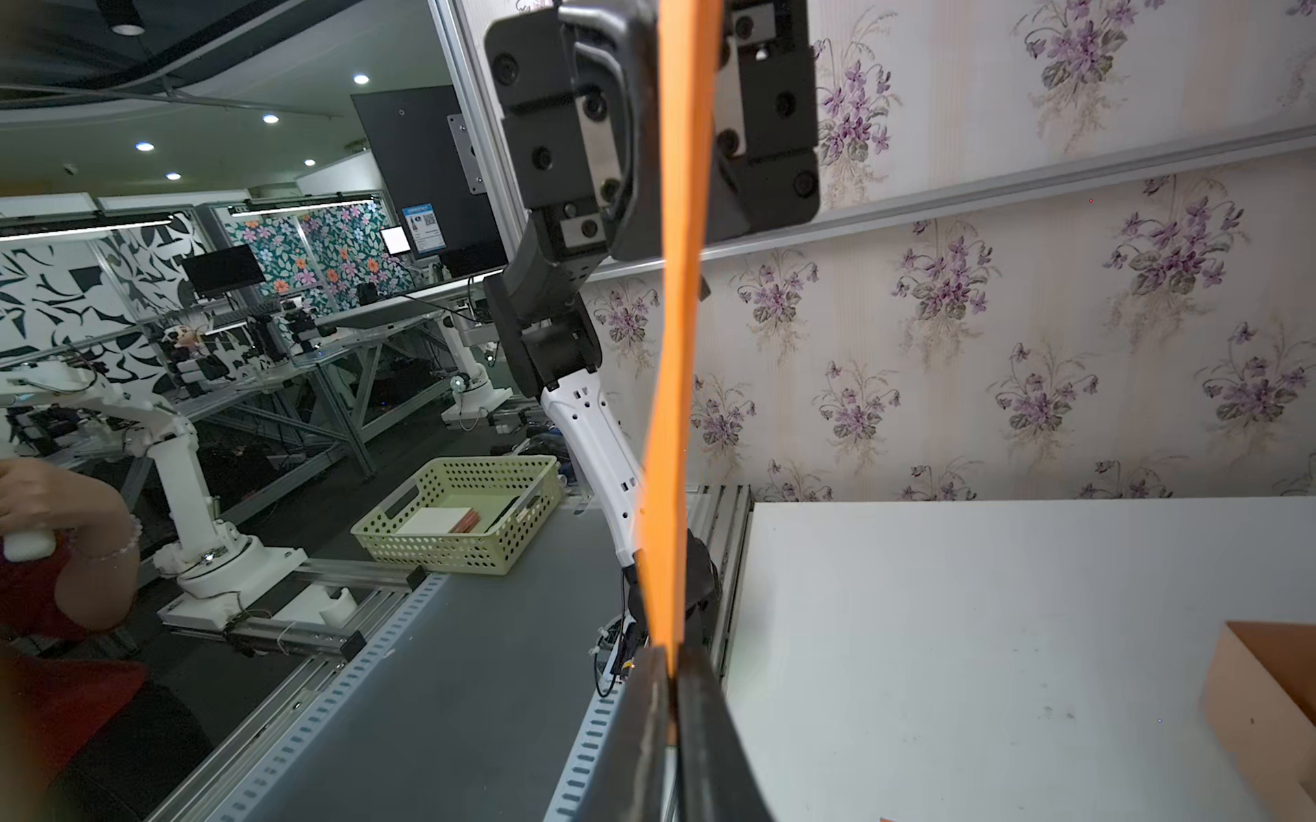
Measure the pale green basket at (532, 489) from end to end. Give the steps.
Physical size ≈ 31.9 cm
Opposite edges: (367, 515), (547, 515)
Size in pixels = 547 - 367 = 180 px
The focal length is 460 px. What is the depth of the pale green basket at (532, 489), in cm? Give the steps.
Depth = focal length × physical size / size in pixels = 460 × 31.9 / 180 = 81.5 cm
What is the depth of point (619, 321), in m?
0.761
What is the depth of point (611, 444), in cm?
48.3
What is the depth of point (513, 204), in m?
0.685
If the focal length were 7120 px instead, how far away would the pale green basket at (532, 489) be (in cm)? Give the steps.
Depth = focal length × physical size / size in pixels = 7120 × 31.9 / 180 = 1261.8 cm
